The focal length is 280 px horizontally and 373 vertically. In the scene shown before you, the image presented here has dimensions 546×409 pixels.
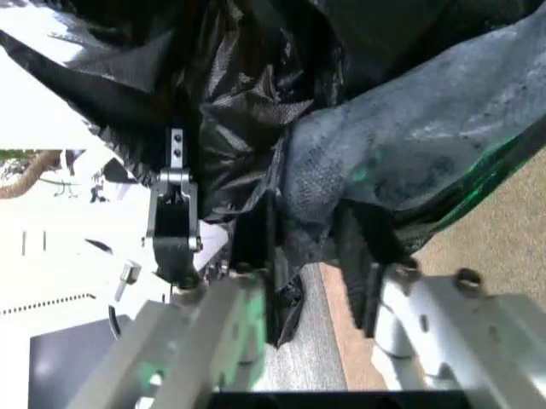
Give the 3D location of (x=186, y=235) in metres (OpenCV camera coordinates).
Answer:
(-0.063, 0.016, 0.207)

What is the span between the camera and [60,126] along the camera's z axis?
0.578 meters

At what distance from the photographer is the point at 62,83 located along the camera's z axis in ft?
0.609

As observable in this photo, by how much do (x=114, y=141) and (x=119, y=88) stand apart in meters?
0.036

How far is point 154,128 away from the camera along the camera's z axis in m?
0.229

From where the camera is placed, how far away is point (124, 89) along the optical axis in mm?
199

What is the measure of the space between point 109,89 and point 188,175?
7.2 cm

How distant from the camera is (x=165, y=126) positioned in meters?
0.228

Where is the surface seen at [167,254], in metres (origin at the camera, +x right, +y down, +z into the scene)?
(-0.076, 0.027, 0.204)

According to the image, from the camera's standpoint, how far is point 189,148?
0.220 meters

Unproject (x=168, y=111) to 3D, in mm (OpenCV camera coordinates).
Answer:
(-81, -57, 218)

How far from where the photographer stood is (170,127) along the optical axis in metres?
0.227

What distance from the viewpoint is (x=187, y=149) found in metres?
0.225

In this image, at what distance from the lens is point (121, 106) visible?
0.210 meters
